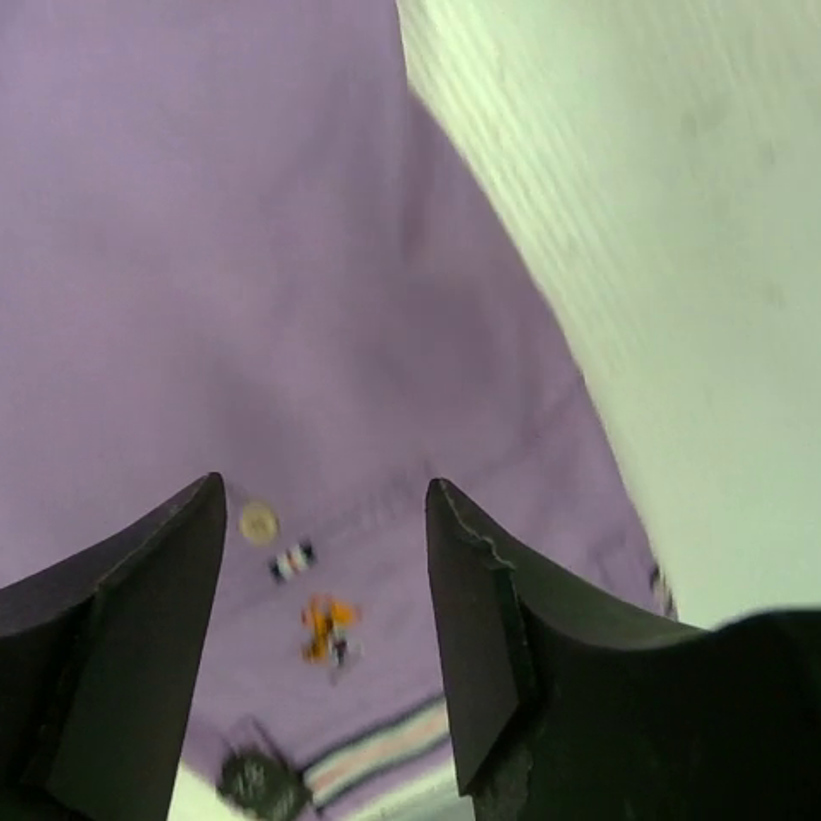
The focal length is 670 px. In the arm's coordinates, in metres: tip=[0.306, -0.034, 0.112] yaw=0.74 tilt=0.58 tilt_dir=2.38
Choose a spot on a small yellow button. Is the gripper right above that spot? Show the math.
Small yellow button: pixel (259, 525)
Going straight down, the gripper lands at: (348, 384)
Offset right in the picture ≈ -0.034 m
Offset up in the picture ≈ -0.056 m
Picture right, in the arm's axes = (cos(yaw), sin(yaw)) = (cos(0.74), sin(0.74)) = (0.738, 0.674)
Picture up, in the arm's axes = (-sin(yaw), cos(yaw)) = (-0.674, 0.738)
Move = offset right × picture right + offset up × picture up = -0.034 × (0.738, 0.674) + (-0.056) × (-0.674, 0.738) = (0.013, -0.064) m
Goal = tip + move = (0.306, -0.034) + (0.013, -0.064) = (0.319, -0.098) m
Length of the move = √(0.013² + (-0.064)²) = 0.065 m
Lined up (within 0.02 m)? 0.065 ≥ 0.02, so no
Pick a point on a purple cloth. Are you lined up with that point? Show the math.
Purple cloth: pixel (137, 247)
Going straight down, the gripper lands at: (348, 384)
Offset right in the picture ≈ -0.074 m
Offset up in the picture ≈ 0.047 m
Picture right, in the arm's axes = (cos(yaw), sin(yaw)) = (cos(0.74), sin(0.74)) = (0.738, 0.674)
Picture up, in the arm's axes = (-sin(yaw), cos(yaw)) = (-0.674, 0.738)
Move = offset right × picture right + offset up × picture up = -0.074 × (0.738, 0.674) + 0.047 × (-0.674, 0.738) = (-0.086, -0.015) m
Goal = tip + move = (0.306, -0.034) + (-0.086, -0.015) = (0.220, -0.049) m
Length of the move = √((-0.086)² + (-0.015)²) = 0.087 m
Lined up (within 0.02 m)? 0.087 ≥ 0.02, so no
